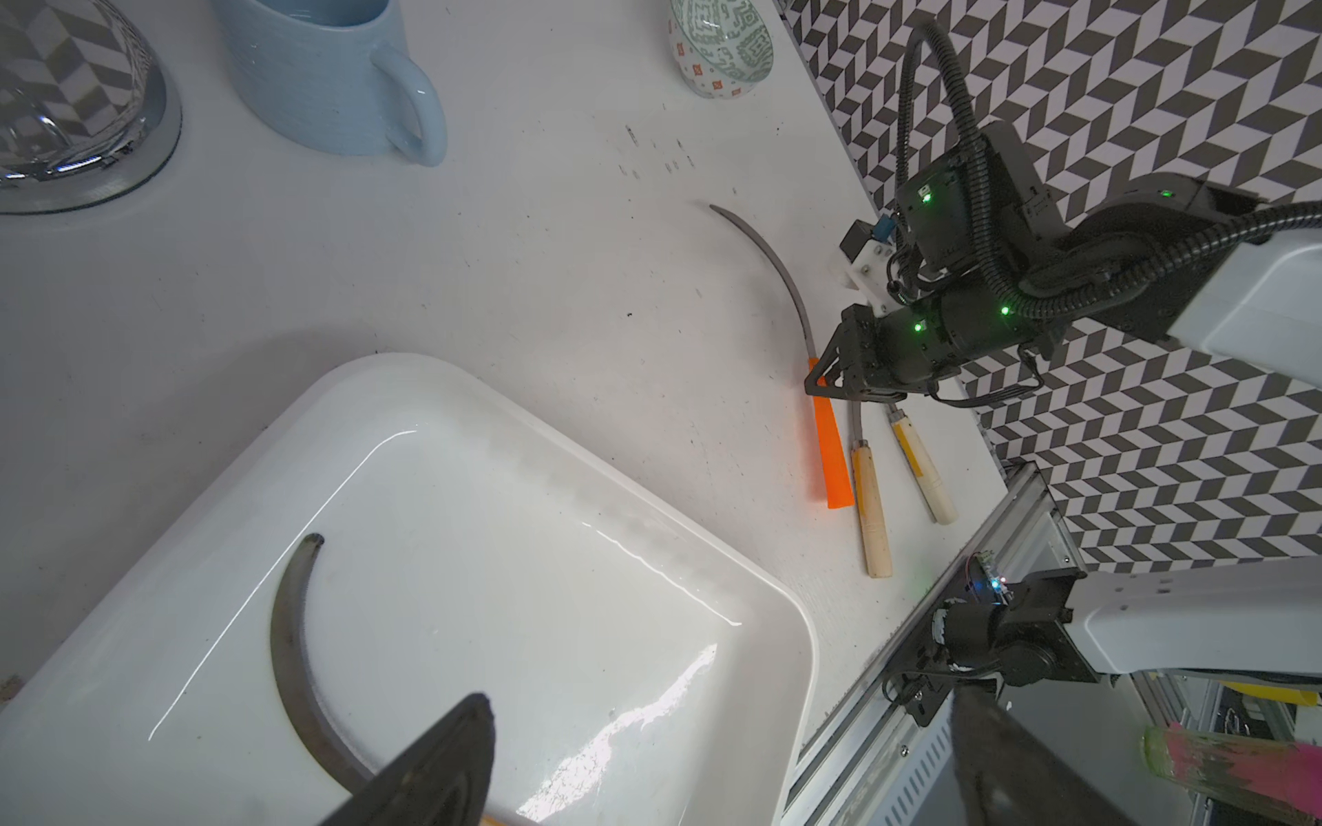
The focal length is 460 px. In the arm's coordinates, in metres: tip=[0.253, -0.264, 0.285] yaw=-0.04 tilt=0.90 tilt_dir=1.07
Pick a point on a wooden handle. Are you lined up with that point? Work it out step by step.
Wooden handle: at (865, 474)
Going straight down, the gripper lands at: (515, 631)
Offset right in the picture ~ 0.332 m
Offset up in the picture ~ 0.136 m
Picture right, in the arm's axes = (cos(yaw), sin(yaw)) = (cos(-0.04), sin(-0.04)) = (0.999, -0.040)
Picture up, in the arm's axes = (-sin(yaw), cos(yaw)) = (0.040, 0.999)
Move = offset right * picture right + offset up * picture up = 0.332 * (0.999, -0.040) + 0.136 * (0.040, 0.999) = (0.337, 0.123) m
Target = tip + move = (0.253, -0.264) + (0.337, 0.123) = (0.590, -0.141) m
Distance to move = sqrt(0.337**2 + 0.123**2) = 0.359 m
Lined up (within 0.02 m)? 0.359 >= 0.02, so no
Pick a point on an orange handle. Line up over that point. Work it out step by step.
Orange handle: at (828, 431)
Going straight down, the gripper lands at: (515, 631)
Offset right in the picture ~ 0.274 m
Offset up in the picture ~ 0.167 m
Picture right, in the arm's axes = (cos(yaw), sin(yaw)) = (cos(-0.04), sin(-0.04)) = (0.999, -0.040)
Picture up, in the arm's axes = (-sin(yaw), cos(yaw)) = (0.040, 0.999)
Move = offset right * picture right + offset up * picture up = 0.274 * (0.999, -0.040) + 0.167 * (0.040, 0.999) = (0.280, 0.156) m
Target = tip + move = (0.253, -0.264) + (0.280, 0.156) = (0.533, -0.108) m
Distance to move = sqrt(0.280**2 + 0.156**2) = 0.321 m
Lined up before the move (within 0.02 m)? 0.321 >= 0.02, so no
